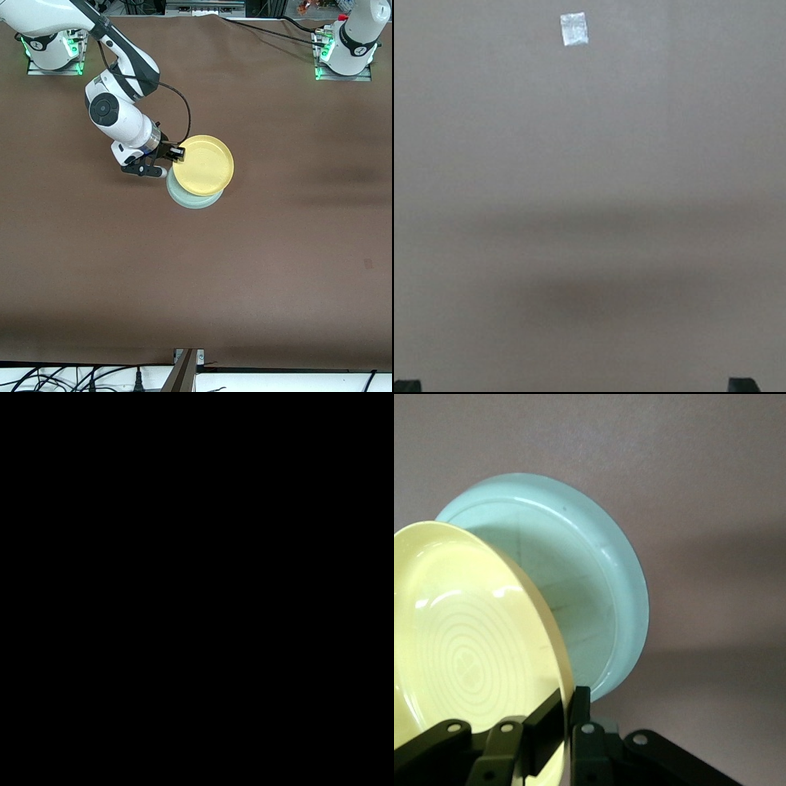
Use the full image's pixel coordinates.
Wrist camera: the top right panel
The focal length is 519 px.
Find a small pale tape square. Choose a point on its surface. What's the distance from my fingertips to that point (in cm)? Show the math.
Where the fingertips would meet: pixel (575, 390), depth ≈ 16.4 cm
Small pale tape square: pixel (574, 29), depth ≈ 49.8 cm
Forward = object depth - fingertip depth = 49.8 - 16.4 = 33.4 cm
Right of the fingertips ≈ -2.1 cm
Down from the fingertips ≈ -22.1 cm
Distance = √(forward² + right² + down²) = √(33.4² + (-2.1)² + (-22.1)²) = 40.1 cm
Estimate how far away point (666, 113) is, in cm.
51.3
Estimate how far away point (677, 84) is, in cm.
50.8
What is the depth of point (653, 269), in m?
0.544
